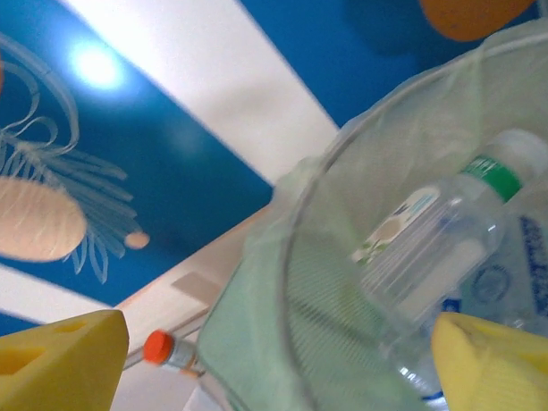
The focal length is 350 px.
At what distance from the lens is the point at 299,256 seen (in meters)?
0.240

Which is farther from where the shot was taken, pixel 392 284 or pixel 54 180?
pixel 54 180

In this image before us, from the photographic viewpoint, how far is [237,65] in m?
0.382

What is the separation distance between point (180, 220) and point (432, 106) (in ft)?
1.300

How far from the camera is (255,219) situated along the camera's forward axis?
556mm

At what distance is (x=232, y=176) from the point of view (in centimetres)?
49.1

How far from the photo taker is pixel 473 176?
0.244 meters

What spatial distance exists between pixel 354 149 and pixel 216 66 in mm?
203

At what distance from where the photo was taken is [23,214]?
1.597 ft

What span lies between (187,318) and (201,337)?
21.6 cm

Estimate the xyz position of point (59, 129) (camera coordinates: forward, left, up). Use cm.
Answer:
(40.7, 25.1, 8.9)

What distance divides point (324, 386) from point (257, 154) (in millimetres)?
331

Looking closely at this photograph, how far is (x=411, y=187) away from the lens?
0.290 meters

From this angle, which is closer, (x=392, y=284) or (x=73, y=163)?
(x=392, y=284)

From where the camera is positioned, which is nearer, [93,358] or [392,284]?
[93,358]

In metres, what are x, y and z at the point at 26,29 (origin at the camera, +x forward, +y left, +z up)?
(0.331, 0.236, 0.169)

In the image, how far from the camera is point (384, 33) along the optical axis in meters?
0.377
